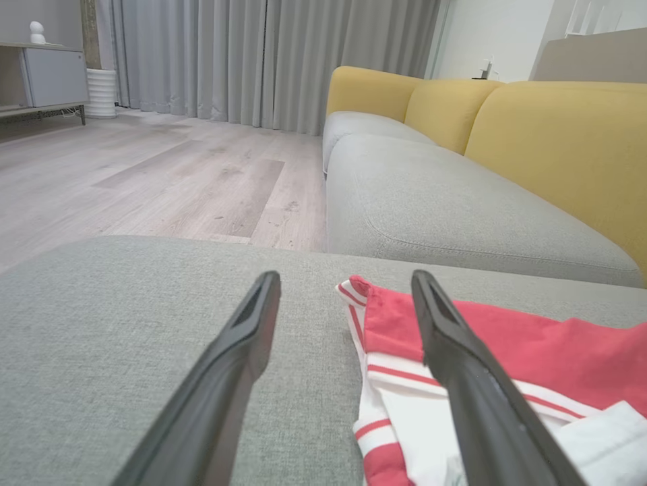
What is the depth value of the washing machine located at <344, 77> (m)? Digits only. Not in frame.
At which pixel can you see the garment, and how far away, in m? <588, 365>, 0.18 metres
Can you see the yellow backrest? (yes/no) Yes.
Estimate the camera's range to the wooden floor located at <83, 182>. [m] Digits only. 1.45
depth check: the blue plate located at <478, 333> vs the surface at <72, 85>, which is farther Not in the image.
